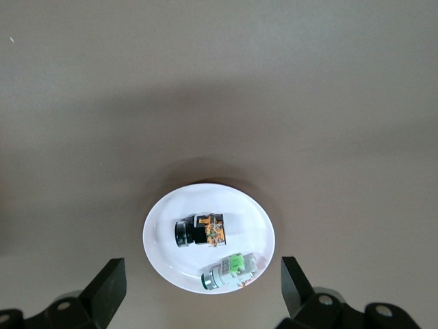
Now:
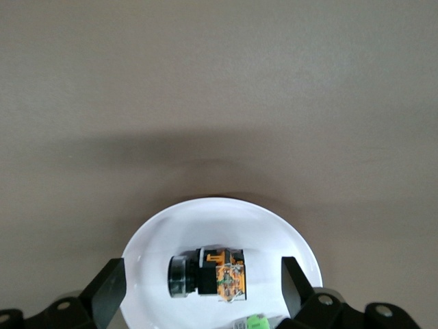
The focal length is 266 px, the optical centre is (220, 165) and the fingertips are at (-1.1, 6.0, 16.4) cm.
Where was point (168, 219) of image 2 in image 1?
[171, 198]
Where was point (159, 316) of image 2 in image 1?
[172, 259]
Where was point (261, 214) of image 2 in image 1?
[232, 191]
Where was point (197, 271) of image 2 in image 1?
[193, 230]
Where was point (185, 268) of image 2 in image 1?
[185, 228]
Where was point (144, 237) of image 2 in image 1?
[157, 211]
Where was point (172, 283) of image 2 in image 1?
[178, 238]
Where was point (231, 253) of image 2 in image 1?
[215, 217]
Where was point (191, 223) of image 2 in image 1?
[187, 199]
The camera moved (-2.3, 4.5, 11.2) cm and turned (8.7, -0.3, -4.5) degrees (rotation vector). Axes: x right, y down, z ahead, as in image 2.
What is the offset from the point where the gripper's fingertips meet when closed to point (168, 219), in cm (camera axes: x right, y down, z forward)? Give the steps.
Same point in image 1: (171, 198)
Lens distortion: small
Corrected for the turn = (171, 198) rotated by (-8.7, 0.3, 4.5) degrees = (167, 236)
Shift in y = 236 - 219 = 17 px
Pixels from centre = 236 - 165 = 71 px
Depth = (focal length × move down - pixels from centre × move ahead) / shift = (266 × 4.5 - 71 × 11.2) / 17 = (1197 - 795.2) / 17 = 401.8 / 17 = 23.6 cm
Right of the camera = (x - centre x) × depth / focal length = (168 - 220) × 23.6 / 266 = -4.6 cm
Down from the camera = (y - centre y) × depth / focal length = (219 - 165) × 23.6 / 266 = 4.8 cm
From the fingertips = (right, down, depth) - fingertips = (-4.6, 4.8, 23.6) - (-1.1, 6.0, 16.4) = (-3.5, -1.2, 7.2) cm
Is that point where the fingertips would close? no
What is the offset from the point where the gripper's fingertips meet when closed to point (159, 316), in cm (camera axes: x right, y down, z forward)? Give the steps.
Same point in image 1: (172, 259)
Lens distortion: small
Corrected for the turn = (172, 259) rotated by (-8.7, 0.3, 4.5) degrees = (161, 303)
Shift in y = 303 - 316 = -13 px
Pixels from centre = 303 - 165 = 138 px
Depth = (focal length × move down - pixels from centre × move ahead) / shift = (266 × 4.5 - 138 × 11.2) / (-13) = (1197 - 1545.6) / (-13) = -348.6 / (-13) = 26.8 cm
Right of the camera ≈ -6.3 cm
Down from the camera ≈ 15.3 cm
From the fingertips = (right, down, depth) - fingertips = (-6.3, 15.3, 26.8) - (-1.1, 6.0, 16.4) = (-5.2, 9.3, 10.4) cm
Is that point where the fingertips would close? no
